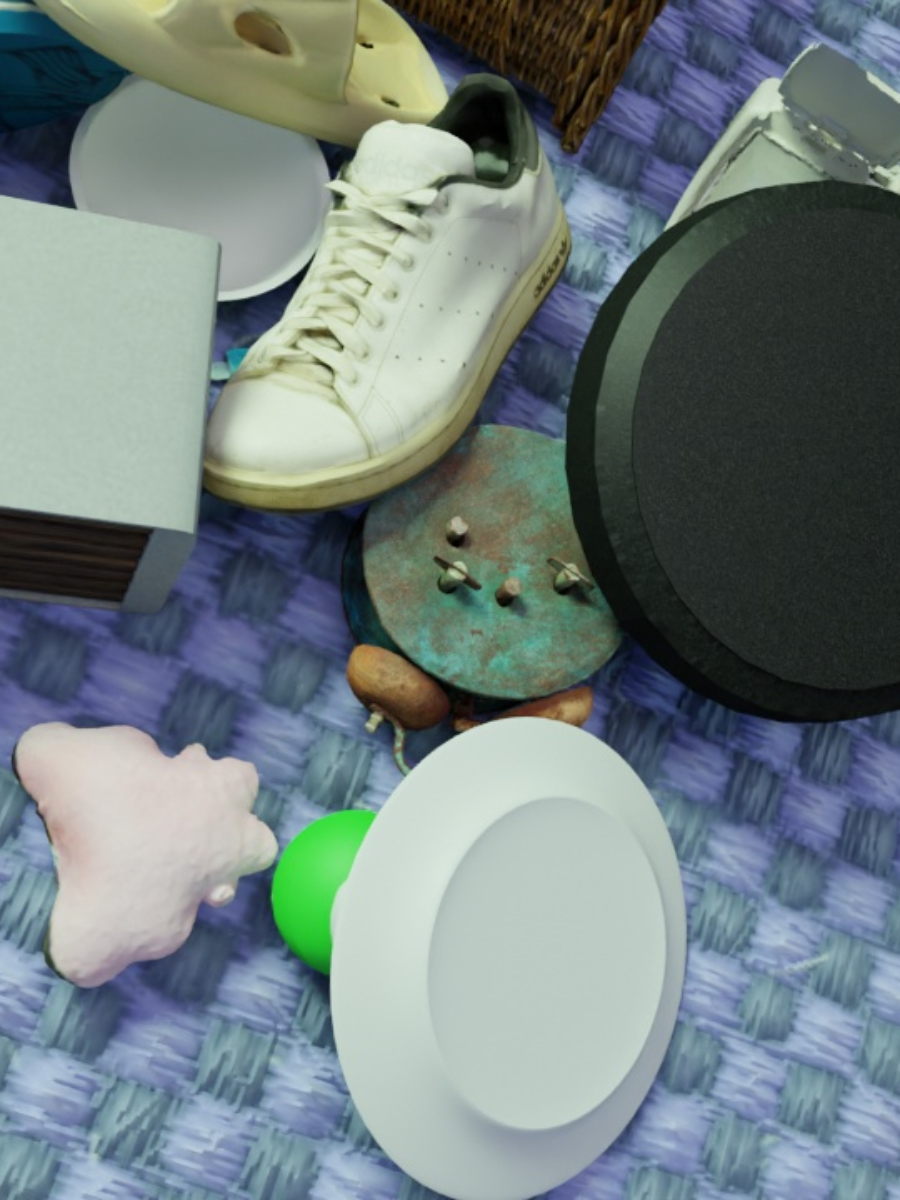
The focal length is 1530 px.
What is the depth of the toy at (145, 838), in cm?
58.6
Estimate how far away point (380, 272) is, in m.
0.58
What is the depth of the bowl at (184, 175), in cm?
66.7
